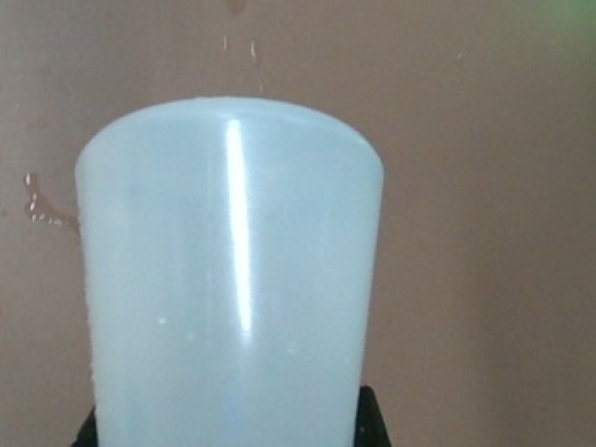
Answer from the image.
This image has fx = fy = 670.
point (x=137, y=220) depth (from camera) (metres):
0.12
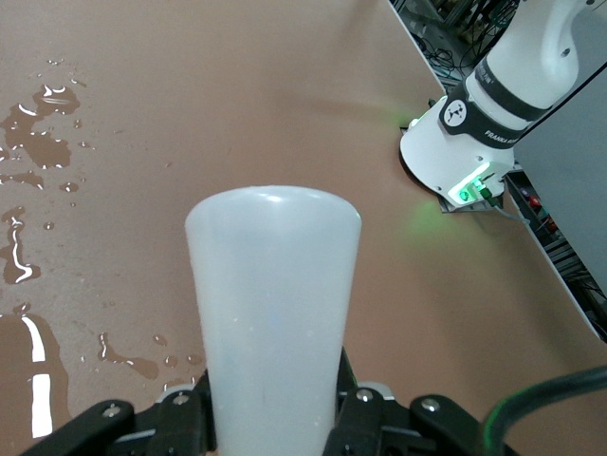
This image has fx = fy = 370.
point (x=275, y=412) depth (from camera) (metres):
0.12
